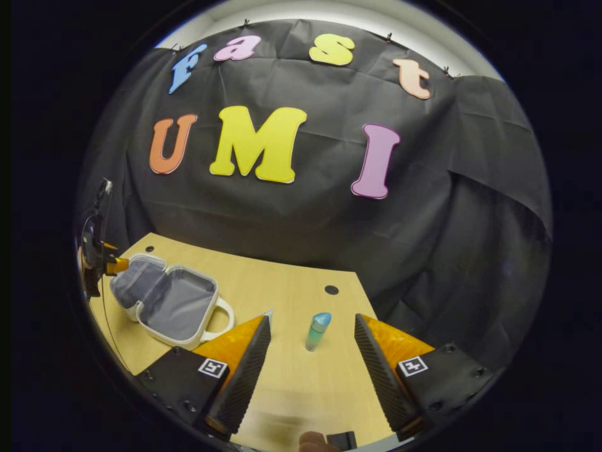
How far does the spot at pixel (337,173) lie from the point of view of this shot? Answer: 750 mm
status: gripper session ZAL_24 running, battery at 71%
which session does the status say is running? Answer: ZAL_24
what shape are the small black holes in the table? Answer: round
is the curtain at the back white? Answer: no, it's black
Please report the distance between the lens and the tabletop seen at (287,282). Answer: 757 mm
What's the distance from my viewpoint to the spot at pixel (296,339)? Answer: 490 mm
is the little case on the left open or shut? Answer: it's open, with its lid folded back.
